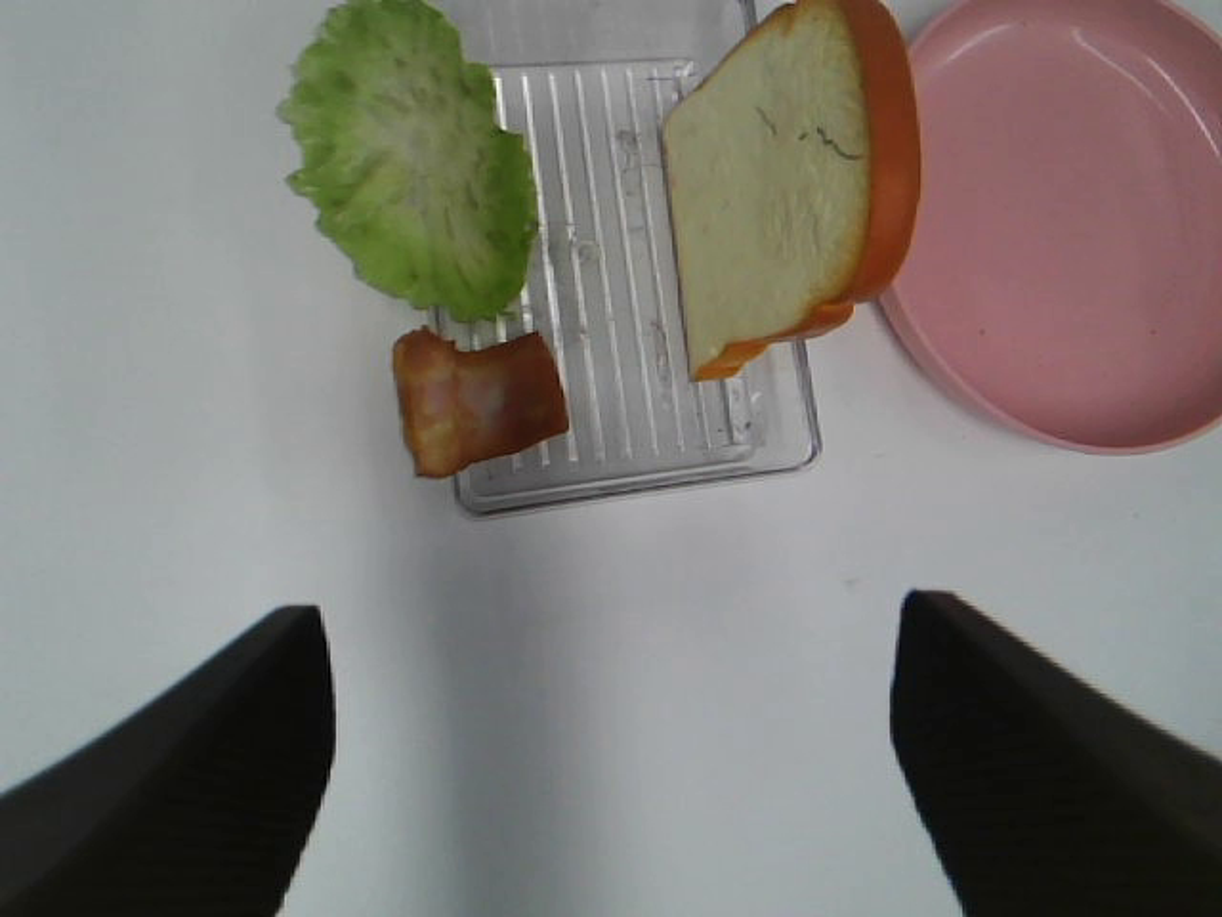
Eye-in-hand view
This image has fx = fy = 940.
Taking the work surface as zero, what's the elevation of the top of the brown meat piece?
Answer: approximately 90 mm
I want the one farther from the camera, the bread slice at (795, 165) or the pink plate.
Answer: the pink plate
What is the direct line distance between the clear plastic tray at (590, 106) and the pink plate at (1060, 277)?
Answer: approximately 220 mm
